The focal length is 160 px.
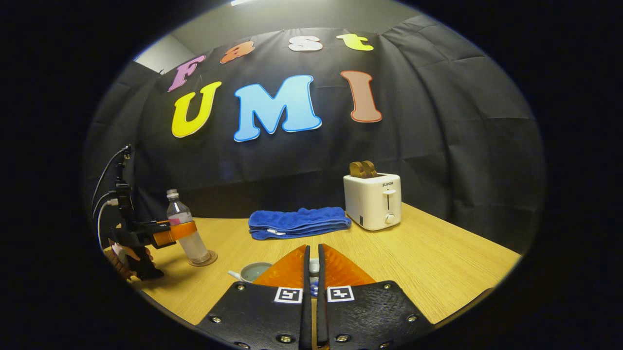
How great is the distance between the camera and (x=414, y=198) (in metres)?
0.598

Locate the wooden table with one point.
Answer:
[438, 262]

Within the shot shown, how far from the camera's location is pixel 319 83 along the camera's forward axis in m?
0.597

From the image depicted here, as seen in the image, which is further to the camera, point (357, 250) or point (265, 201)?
point (265, 201)

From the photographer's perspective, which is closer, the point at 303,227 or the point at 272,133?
the point at 303,227

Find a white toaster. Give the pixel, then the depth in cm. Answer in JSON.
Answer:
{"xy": [374, 200], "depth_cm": 38.1}

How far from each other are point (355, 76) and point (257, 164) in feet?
2.254

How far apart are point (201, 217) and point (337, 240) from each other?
26.90 inches

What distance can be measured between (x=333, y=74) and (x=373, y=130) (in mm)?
383

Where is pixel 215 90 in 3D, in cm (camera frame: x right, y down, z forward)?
(-50.6, -52.6, 56.5)

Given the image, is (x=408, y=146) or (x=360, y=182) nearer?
(x=360, y=182)

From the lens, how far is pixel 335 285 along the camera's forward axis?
73 mm

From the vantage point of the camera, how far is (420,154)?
566mm

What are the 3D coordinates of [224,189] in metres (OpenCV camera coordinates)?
(-0.400, 0.051, 0.621)

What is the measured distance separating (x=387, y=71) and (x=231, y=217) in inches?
47.70

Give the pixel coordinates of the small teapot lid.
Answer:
(314, 270)

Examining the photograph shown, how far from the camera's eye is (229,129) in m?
0.594

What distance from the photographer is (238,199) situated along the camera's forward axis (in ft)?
2.066

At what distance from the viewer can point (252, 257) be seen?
314mm

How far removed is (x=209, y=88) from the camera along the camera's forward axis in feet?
1.796

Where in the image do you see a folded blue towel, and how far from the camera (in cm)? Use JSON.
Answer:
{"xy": [298, 221], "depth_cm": 48.5}
